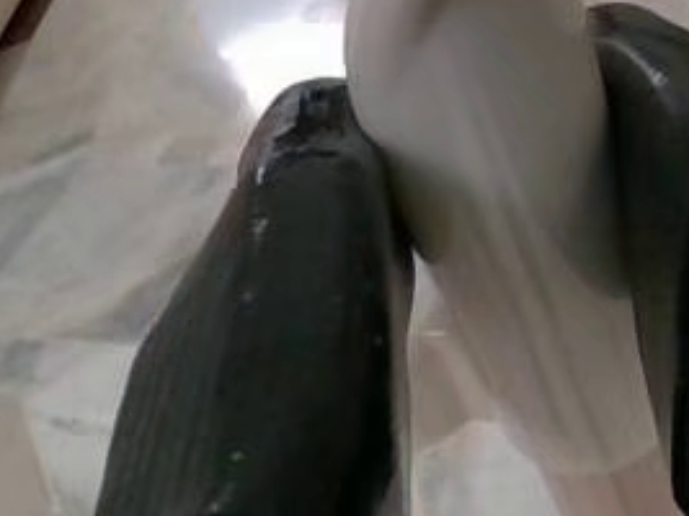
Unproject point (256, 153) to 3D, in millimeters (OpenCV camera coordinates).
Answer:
(-7, -9, 90)

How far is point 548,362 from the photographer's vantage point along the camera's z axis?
0.320 ft

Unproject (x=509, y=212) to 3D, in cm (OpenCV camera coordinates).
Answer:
(1.3, -0.4, 8.3)

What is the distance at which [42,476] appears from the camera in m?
1.099

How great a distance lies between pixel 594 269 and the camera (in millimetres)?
89

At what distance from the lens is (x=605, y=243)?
0.288ft

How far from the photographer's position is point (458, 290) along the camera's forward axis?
0.094 meters

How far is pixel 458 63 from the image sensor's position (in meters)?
0.074

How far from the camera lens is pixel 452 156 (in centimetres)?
8.0

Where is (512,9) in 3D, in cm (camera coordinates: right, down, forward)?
(1.2, -1.8, 7.2)

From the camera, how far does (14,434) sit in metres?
1.161

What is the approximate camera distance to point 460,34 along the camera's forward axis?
0.238ft
